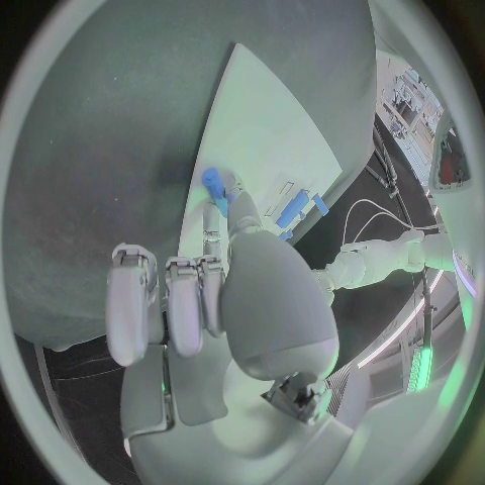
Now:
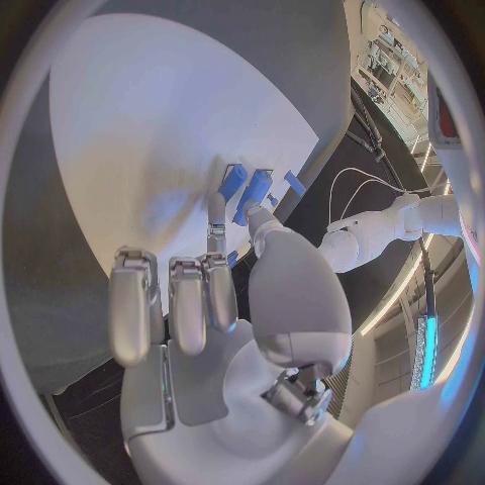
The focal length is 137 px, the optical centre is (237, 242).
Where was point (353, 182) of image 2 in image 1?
[367, 212]
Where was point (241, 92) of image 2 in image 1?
[306, 136]
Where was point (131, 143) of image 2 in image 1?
[249, 149]
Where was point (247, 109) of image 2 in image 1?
[305, 147]
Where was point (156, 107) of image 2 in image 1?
[268, 134]
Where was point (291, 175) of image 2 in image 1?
[318, 196]
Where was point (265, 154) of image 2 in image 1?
[306, 177]
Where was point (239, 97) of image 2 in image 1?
[304, 139]
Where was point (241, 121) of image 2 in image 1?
[301, 154]
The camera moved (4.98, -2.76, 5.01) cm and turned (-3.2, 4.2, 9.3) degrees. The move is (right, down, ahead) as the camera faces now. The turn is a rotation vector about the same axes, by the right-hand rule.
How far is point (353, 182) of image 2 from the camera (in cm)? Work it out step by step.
Same point in image 1: (367, 212)
Lens distortion: too large to triangulate
Depth ≈ 51.2 cm
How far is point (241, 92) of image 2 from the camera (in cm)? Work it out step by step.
Same point in image 1: (306, 136)
Lens distortion: too large to triangulate
Depth ≈ 7.7 cm
